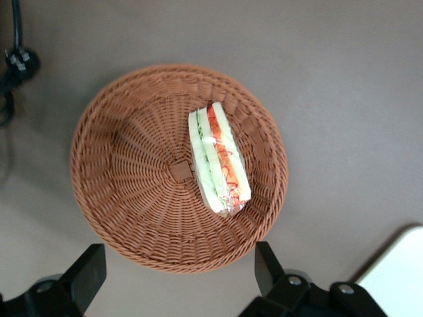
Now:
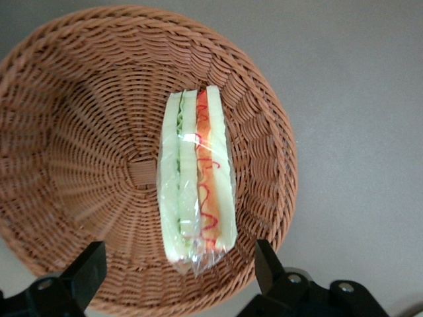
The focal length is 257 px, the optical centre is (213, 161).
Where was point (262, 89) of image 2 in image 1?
[248, 99]
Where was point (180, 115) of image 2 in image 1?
[199, 126]
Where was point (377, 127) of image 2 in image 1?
[337, 104]
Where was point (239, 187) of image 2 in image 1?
[248, 167]
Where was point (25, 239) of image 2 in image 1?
[111, 231]
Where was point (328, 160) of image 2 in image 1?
[307, 135]
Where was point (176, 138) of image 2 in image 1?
[201, 142]
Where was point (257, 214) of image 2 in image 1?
[264, 183]
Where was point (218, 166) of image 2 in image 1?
[231, 153]
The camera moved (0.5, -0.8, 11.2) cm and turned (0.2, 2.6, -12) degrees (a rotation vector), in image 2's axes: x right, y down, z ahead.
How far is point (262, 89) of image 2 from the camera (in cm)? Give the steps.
Match in image 1: (248, 99)
Lens distortion: small
Without the rotation = (248, 99) rotated by (-0.2, -2.6, 12) degrees = (248, 108)
Shift in y = 108 - 89 = 19 px
Pixels from centre = 108 - 161 = -53 px
Depth = (focal length × move down - pixels from centre × move ahead) / shift = (257 × (-0.8) - (-53) × 11.2) / 19 = (-205.6 - (-593.6)) / 19 = 388 / 19 = 20.4 cm
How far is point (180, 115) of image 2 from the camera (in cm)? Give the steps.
Match in image 1: (199, 126)
Lens distortion: small
Without the rotation = (199, 126) rotated by (-0.2, -2.6, 12) degrees = (195, 123)
Shift in x = 195 - 180 = 15 px
Pixels from centre = 195 - 213 = -18 px
Depth = (focal length × move right - pixels from centre × move ahead) / shift = (257 × 0.5 - (-18) × 11.2) / 15 = (128.5 - (-201.6)) / 15 = 330.1 / 15 = 22.0 cm
